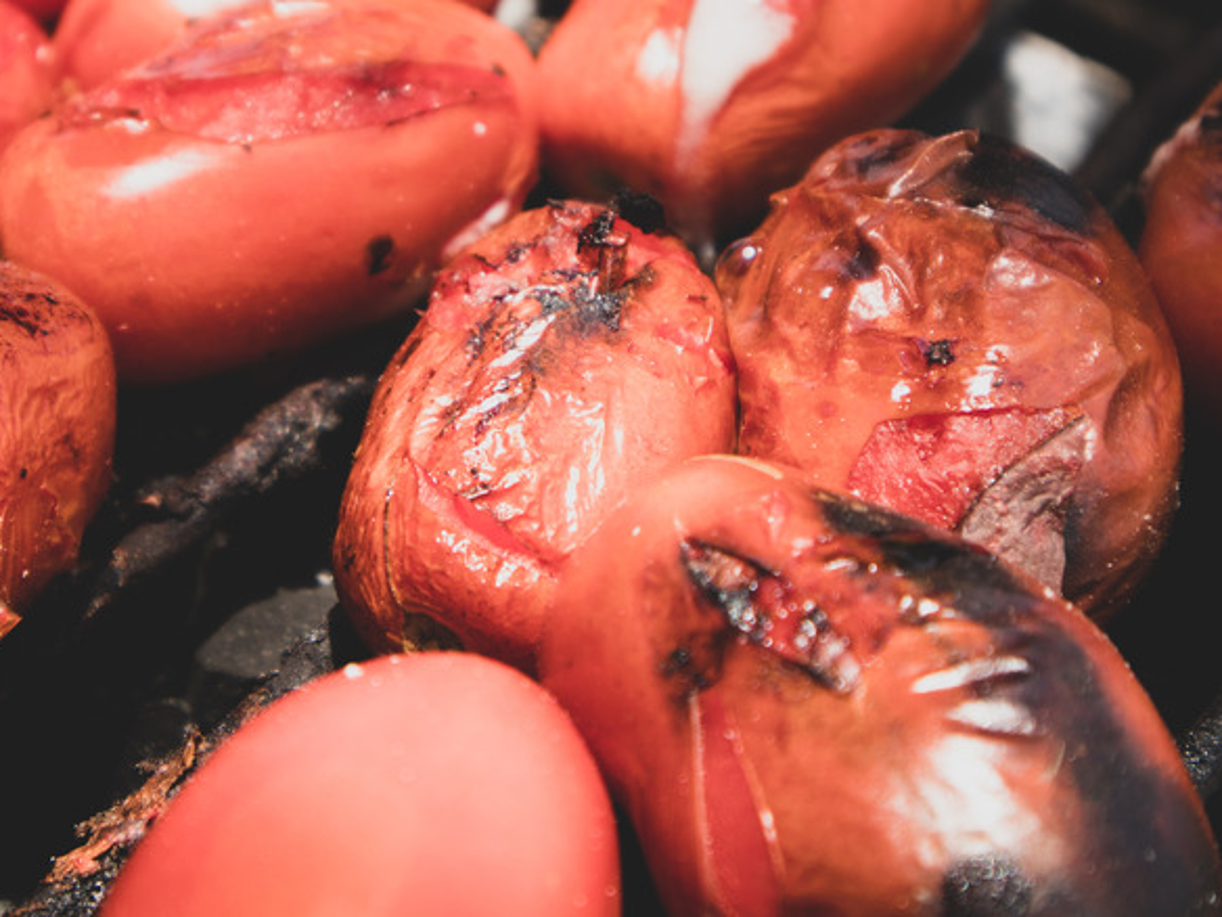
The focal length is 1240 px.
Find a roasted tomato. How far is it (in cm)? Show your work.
Pixel: (963, 352)
Opposite edges: (775, 197), (1164, 528)
Size in pixels = √((1164 − 775)² + (528 − 197)²) = 511 px
Actual size ≈ 5.2 cm
Depth = focal length × actual size / size in pixels = 1240 × 5.2 / 511 = 12.6 cm
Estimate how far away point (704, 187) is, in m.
0.159
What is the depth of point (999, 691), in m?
0.099
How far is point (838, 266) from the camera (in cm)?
13.2
